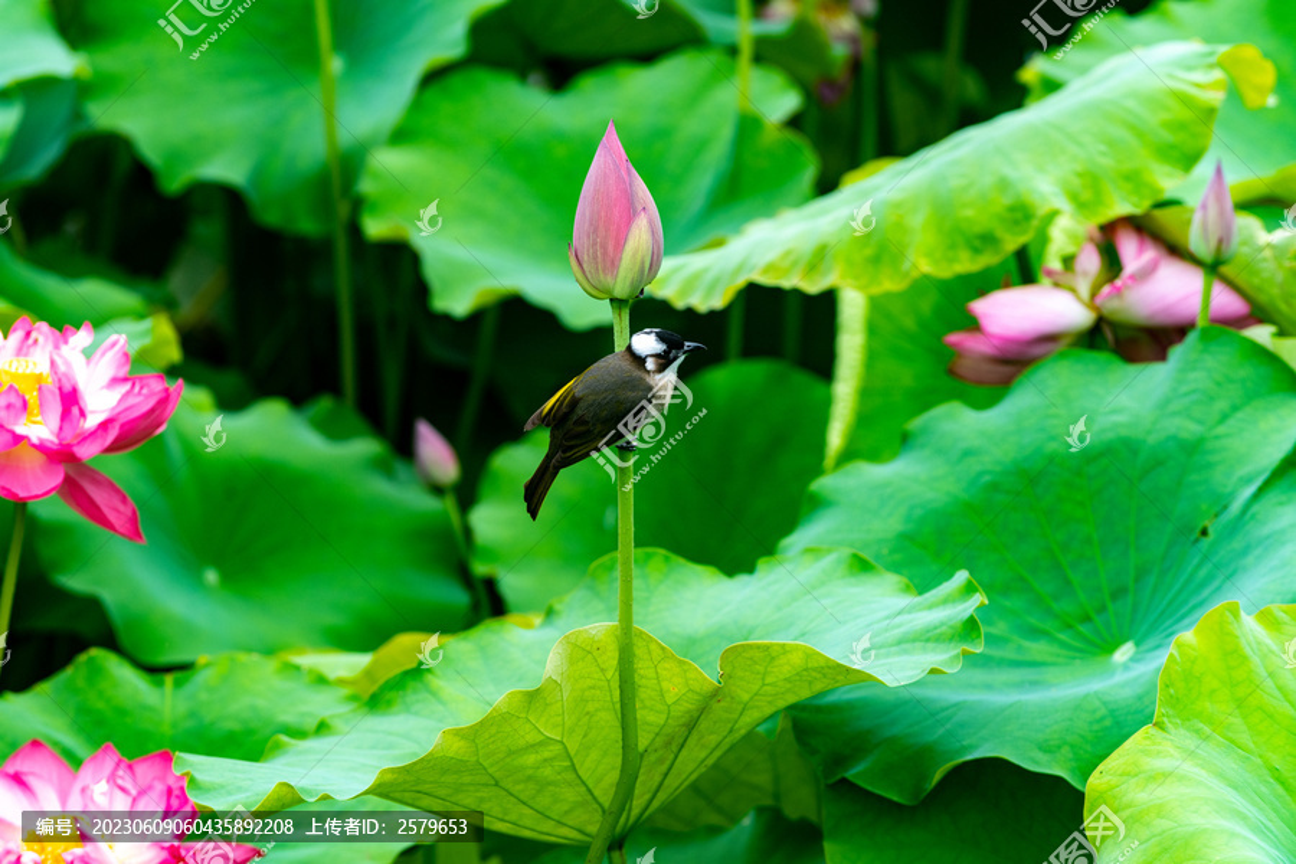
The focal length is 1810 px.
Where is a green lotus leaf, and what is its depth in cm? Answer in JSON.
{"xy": [588, 694], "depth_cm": 114.5}
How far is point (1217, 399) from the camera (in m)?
1.397
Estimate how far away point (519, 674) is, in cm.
129.8
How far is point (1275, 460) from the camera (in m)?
1.338
